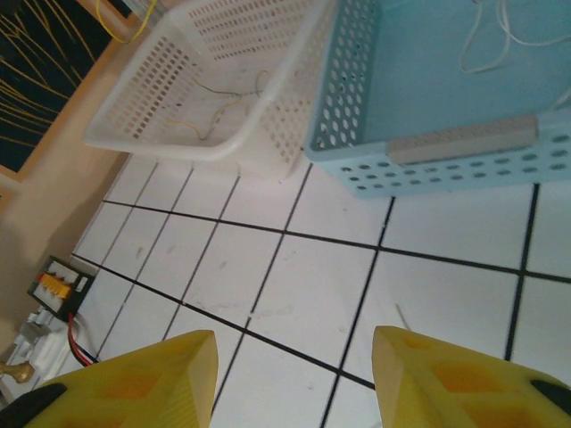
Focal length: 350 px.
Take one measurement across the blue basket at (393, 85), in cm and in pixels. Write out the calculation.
True span ~ 17.9 cm
Opposite edges: (318, 98), (557, 98)
Span in the image = 557 - 318 = 239 px
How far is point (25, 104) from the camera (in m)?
0.570
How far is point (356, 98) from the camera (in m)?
0.341
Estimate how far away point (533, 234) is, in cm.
23.1
